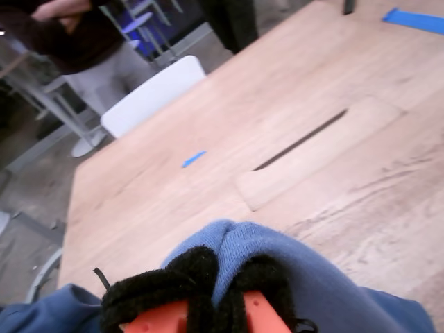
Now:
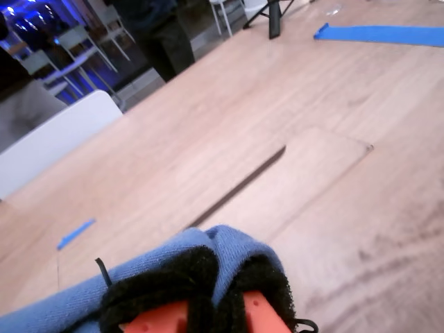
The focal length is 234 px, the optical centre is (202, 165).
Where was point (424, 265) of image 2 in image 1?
[415, 172]
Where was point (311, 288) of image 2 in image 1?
[352, 181]
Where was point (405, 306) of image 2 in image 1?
[400, 188]
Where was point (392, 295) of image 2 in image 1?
[395, 184]
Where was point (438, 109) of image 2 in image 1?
out of view
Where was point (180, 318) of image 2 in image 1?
on the gripper
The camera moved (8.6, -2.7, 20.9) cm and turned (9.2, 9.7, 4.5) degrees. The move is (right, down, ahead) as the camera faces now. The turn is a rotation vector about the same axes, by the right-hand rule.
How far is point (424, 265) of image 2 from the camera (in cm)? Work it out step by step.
Match in image 1: (415, 172)
Lens distortion: small
Corrected for the turn = (415, 172) rotated by (-9.2, -9.7, -4.5) degrees = (355, 193)
Shift in y = 193 - 265 = -72 px
Pixels from centre = 193 - 165 = 28 px
Depth = (focal length * move down - pixels from centre * move ahead) / shift = (234 * (-2.7) - 28 * 20.9) / (-72) = (-631.8 - 585.2) / (-72) = -1217 / (-72) = 16.9 cm
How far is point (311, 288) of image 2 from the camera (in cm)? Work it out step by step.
Match in image 1: (352, 181)
Lens distortion: small
Corrected for the turn = (352, 181) rotated by (-9.2, -9.7, -4.5) degrees = (305, 207)
Shift in y = 207 - 288 = -81 px
Pixels from centre = 207 - 165 = 42 px
Depth = (focal length * move down - pixels from centre * move ahead) / shift = (234 * (-2.7) - 42 * 20.9) / (-81) = (-631.8 - 877.8) / (-81) = -1509.6 / (-81) = 18.6 cm
